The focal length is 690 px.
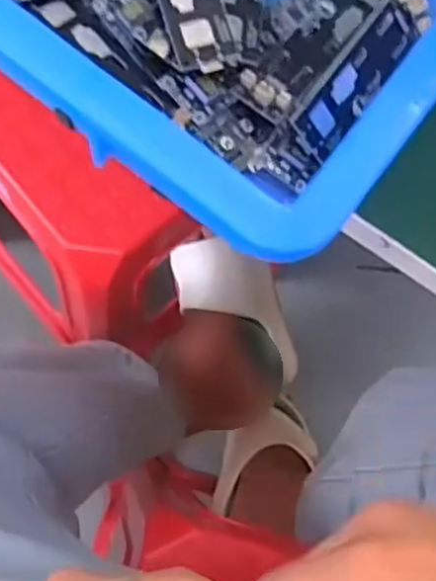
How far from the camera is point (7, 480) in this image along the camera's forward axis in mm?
491

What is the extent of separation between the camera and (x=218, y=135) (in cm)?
29.3

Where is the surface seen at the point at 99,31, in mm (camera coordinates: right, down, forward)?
(-48, -103, 297)

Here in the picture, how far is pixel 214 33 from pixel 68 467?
0.385 m

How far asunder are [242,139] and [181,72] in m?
0.036

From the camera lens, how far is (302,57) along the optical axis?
11.83 inches

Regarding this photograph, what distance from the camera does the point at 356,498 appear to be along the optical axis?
60.5cm

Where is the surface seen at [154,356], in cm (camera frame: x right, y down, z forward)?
(-7.5, 8.1, 81.9)

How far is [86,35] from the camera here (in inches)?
11.71

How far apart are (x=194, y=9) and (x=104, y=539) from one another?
67.3 cm

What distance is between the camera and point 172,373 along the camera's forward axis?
81.7 cm

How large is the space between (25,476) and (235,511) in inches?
13.80

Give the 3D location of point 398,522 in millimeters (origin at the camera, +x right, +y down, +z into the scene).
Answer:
(68, 88, 252)

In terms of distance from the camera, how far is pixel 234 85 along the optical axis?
0.969 ft

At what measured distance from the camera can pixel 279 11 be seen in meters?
0.311

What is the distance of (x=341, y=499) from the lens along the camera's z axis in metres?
0.620
